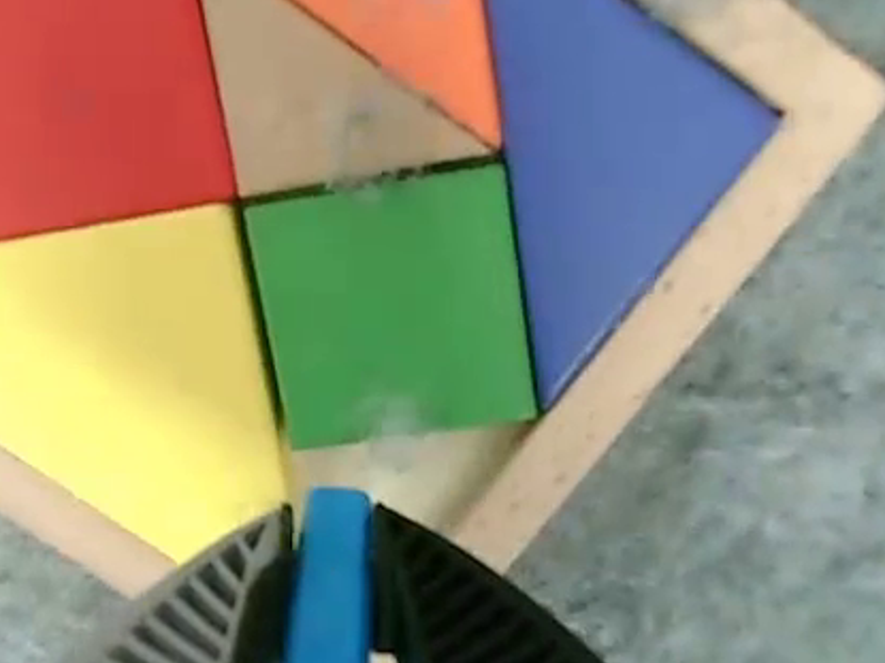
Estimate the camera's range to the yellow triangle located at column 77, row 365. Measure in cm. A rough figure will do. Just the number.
14

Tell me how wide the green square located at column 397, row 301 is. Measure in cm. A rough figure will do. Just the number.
4

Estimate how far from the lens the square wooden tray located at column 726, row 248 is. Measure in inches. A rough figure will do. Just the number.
5

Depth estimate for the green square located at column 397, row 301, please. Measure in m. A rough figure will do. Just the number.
0.13

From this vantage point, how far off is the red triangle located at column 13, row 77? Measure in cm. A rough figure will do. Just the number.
13

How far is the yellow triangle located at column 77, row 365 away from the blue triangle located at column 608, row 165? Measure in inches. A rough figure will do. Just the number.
3

